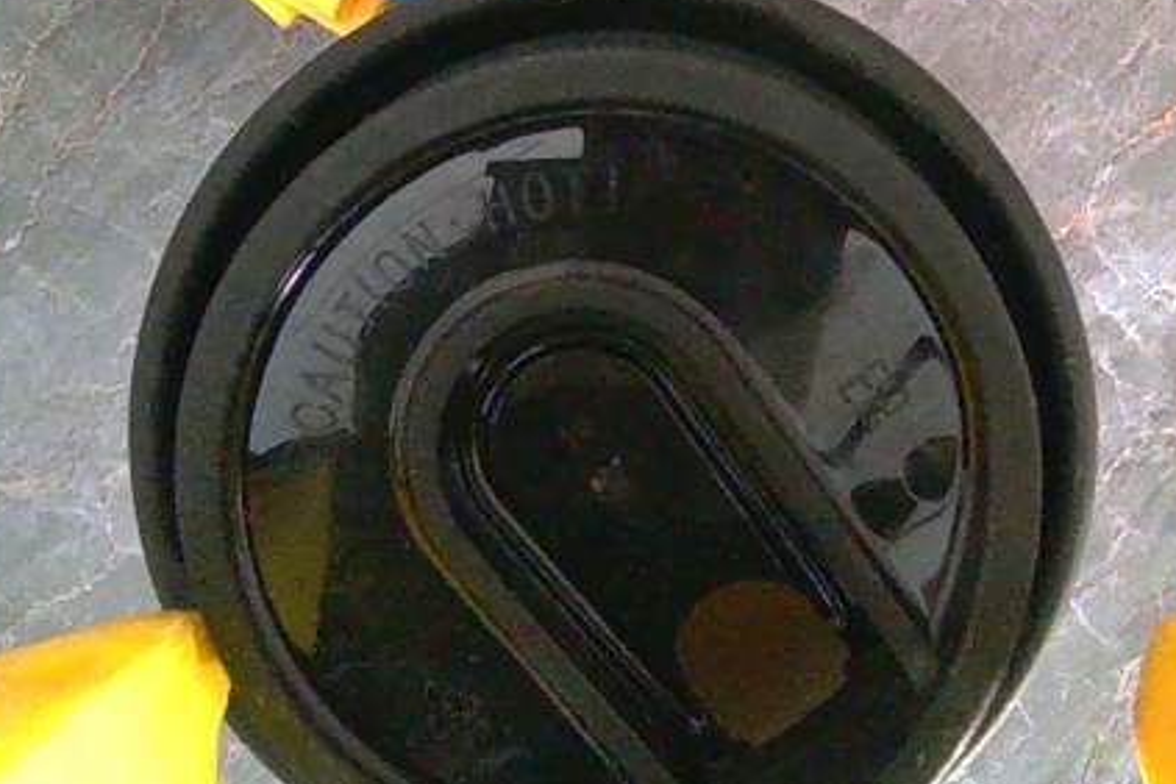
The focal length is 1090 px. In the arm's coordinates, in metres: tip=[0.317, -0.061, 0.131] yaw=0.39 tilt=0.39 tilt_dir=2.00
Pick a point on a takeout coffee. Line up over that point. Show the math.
Takeout coffee: at (613, 440)
Going straight down, the gripper lands at: (688, 666)
Gap right in the picture ≈ -0.006 m
Gap up in the picture ≈ 0.021 m
Picture right, in the arm's axes = (cos(yaw), sin(yaw)) = (cos(0.39), sin(0.39)) = (0.925, 0.380)
Picture up, in the arm's axes = (-sin(yaw), cos(yaw)) = (-0.380, 0.925)
Move = gap right × picture right + gap up × picture up = -0.006 × (0.925, 0.380) + 0.021 × (-0.380, 0.925) = (-0.014, 0.017) m
New position = tip + move = (0.317, -0.061) + (-0.014, 0.017) = (0.303, -0.044) m
Distance to move = √((-0.014)² + 0.017²) = 0.022 m
Lined up before the move (within 0.02 m)? 0.022 ≥ 0.02, so no
